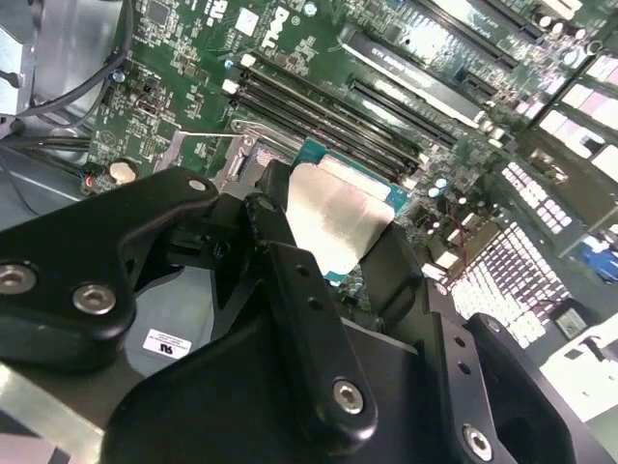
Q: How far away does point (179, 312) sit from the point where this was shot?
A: 11.2 in.
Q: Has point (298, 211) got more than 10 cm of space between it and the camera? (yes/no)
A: Yes.
